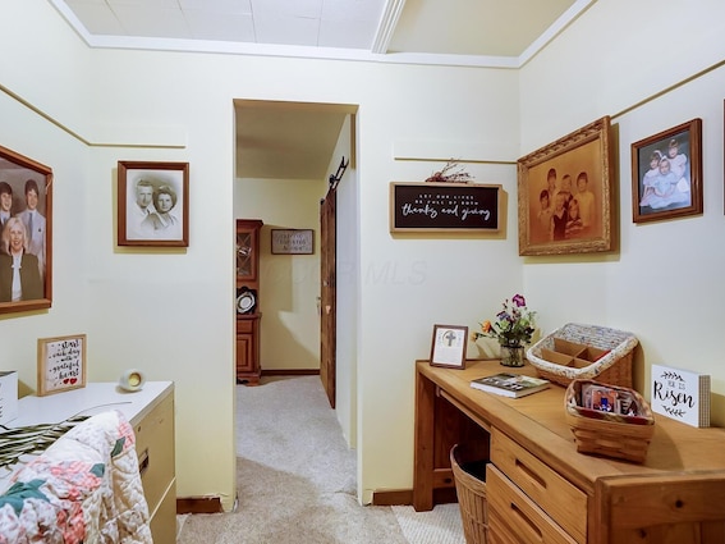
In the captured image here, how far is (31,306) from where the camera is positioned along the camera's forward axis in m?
1.41

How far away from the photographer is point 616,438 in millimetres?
916

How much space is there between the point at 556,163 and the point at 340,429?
2446 mm

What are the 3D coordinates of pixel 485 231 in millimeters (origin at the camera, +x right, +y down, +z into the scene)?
(671, -226, 2099)

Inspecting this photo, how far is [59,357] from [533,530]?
1716mm

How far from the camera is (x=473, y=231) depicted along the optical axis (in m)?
2.09

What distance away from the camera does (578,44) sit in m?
1.74

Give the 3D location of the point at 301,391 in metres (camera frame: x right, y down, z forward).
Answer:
(-0.68, 1.30, 4.07)

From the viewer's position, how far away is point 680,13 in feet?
4.25

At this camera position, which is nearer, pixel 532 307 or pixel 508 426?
pixel 508 426

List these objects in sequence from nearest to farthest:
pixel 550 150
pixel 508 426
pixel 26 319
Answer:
pixel 508 426
pixel 26 319
pixel 550 150

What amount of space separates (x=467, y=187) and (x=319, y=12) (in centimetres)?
112

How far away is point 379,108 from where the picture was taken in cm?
204

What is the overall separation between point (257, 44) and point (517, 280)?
190 cm

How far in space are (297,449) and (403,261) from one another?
1.62 metres

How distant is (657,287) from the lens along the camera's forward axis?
53.6 inches

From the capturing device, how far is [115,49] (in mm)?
1845

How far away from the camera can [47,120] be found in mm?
1533

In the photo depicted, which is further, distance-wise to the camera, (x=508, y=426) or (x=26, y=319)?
(x=26, y=319)

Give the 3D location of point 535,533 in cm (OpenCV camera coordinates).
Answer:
(49, 74, 109)

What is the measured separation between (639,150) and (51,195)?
234cm

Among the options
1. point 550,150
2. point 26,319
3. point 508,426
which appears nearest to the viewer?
point 508,426
